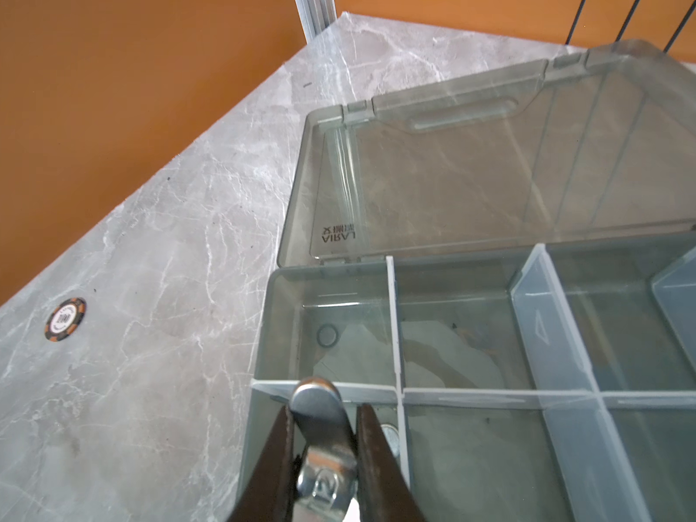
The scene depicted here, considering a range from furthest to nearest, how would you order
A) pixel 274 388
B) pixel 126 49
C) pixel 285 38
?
1. pixel 285 38
2. pixel 126 49
3. pixel 274 388

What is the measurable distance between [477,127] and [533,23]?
0.143 m

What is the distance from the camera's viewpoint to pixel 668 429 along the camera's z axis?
0.154 m

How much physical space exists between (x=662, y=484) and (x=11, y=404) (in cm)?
43.5

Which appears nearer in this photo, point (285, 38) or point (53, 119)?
point (53, 119)

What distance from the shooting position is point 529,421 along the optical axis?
0.538 ft

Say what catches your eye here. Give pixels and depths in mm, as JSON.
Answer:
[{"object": "poker chip", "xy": [65, 319], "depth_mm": 258}, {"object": "near-corner container", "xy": [342, 353], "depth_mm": 198}, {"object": "silver wing nut", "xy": [318, 407], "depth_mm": 87}]

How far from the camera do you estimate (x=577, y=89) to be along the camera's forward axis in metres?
0.268

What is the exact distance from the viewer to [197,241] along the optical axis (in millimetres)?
275

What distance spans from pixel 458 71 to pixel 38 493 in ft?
1.620

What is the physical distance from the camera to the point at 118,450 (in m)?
0.196

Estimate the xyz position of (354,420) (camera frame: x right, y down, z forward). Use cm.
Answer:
(0.3, 8.8, 17.5)

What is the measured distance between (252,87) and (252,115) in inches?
5.40

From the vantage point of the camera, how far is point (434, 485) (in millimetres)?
158

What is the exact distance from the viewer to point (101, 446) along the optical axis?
0.200 metres

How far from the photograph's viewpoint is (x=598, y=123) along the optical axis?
0.809 ft

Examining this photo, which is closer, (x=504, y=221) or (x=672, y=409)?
(x=672, y=409)

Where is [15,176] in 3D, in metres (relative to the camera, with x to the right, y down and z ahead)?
(-0.374, -0.088, 0.297)
